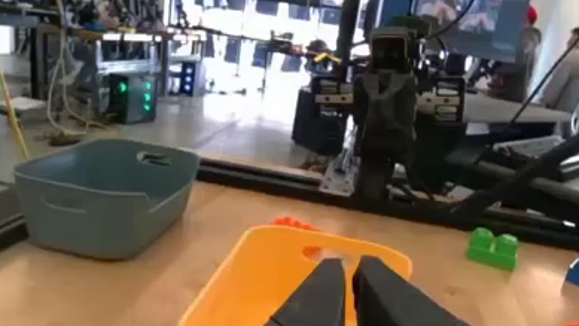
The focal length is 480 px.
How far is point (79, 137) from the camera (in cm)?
389.1
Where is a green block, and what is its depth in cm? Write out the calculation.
Pixel: (494, 252)
Opposite edges: (469, 242), (516, 255)
Size in pixels = sqrt((516 - 469)^2 + (255 - 242)^2) = 49 px
Physical size: about 6.1 cm
Distance = focal length * physical size / size in pixels = 480 * 6.1 / 49 = 59.8 cm
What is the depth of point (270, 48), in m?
4.956
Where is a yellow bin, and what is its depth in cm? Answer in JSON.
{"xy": [273, 261], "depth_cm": 43.9}
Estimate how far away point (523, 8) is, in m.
1.440
